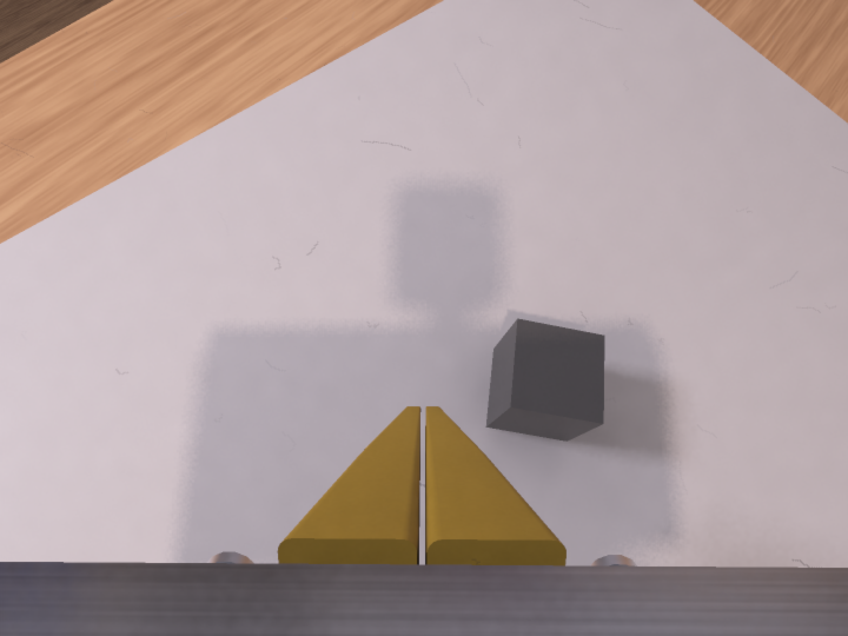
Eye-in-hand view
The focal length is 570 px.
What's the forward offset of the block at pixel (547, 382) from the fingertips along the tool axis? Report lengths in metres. 0.058 metres
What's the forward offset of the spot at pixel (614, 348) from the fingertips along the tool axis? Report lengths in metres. 0.101 metres
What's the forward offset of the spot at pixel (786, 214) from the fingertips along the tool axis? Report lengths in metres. 0.156 metres
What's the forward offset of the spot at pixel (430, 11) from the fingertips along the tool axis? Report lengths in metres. 0.200 metres
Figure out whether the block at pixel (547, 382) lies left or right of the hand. right
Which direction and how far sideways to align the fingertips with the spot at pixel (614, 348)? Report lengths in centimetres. right by 7.3 centimetres
